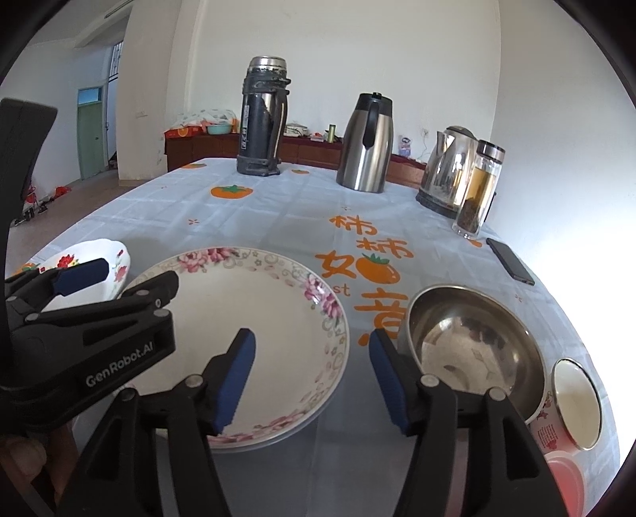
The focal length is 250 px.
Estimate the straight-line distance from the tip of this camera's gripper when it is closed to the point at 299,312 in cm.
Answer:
6.4

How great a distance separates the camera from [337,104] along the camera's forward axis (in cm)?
205.2

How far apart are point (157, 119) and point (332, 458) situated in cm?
365.5

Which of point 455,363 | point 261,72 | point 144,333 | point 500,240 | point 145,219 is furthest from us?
point 500,240

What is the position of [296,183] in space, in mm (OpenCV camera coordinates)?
(-34, -208, 546)

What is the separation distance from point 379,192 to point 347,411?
55.5 cm

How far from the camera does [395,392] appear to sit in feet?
0.25

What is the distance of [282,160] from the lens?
2094 mm

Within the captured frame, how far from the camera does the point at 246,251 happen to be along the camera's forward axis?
0.21m

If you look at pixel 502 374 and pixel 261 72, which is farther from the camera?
pixel 261 72

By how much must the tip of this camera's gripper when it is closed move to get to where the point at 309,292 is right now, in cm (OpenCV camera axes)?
(-0.3, -2.1, 6.6)

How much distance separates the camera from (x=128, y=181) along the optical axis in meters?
2.82

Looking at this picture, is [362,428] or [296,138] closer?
[362,428]

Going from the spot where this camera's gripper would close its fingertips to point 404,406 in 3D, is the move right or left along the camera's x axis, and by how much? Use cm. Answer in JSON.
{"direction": "right", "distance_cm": 2.9}

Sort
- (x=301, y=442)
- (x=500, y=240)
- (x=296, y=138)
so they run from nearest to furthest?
(x=301, y=442), (x=500, y=240), (x=296, y=138)

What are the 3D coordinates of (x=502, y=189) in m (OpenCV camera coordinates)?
(1.840, -0.792, 1.701)

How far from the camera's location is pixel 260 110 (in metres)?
0.48

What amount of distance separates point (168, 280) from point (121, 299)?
0.146ft

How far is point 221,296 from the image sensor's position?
0.20 meters

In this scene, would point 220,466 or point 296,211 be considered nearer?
point 220,466

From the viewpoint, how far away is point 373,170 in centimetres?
54.1

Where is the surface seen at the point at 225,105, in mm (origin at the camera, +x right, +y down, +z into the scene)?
(-971, -1902, 2189)

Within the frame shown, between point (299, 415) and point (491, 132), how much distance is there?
10.076ft

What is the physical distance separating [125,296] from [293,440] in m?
0.12

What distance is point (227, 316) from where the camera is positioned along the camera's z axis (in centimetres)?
18.9

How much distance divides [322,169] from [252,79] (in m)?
0.36

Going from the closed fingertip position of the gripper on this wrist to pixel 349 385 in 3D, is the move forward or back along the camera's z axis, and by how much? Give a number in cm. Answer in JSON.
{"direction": "forward", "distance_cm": 2.8}
